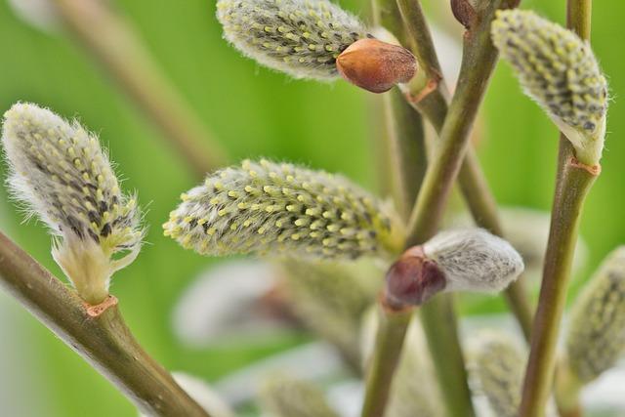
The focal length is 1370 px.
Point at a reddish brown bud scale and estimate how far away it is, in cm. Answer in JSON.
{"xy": [376, 64], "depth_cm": 15.6}
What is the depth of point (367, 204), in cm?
17.7
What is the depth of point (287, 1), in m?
0.158
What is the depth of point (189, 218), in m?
0.160
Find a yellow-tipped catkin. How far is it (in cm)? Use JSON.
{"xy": [282, 215], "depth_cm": 16.5}
